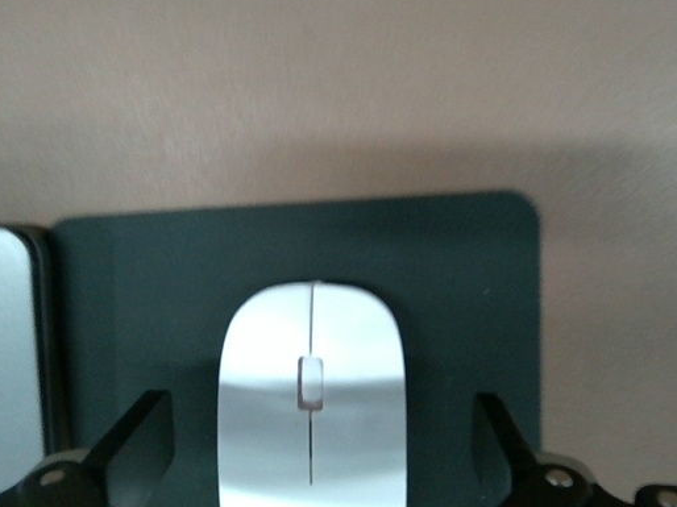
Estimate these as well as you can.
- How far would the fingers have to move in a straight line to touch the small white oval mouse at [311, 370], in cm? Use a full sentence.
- The gap from the gripper tips to the small white oval mouse at [311, 370] is around 2.1 cm.
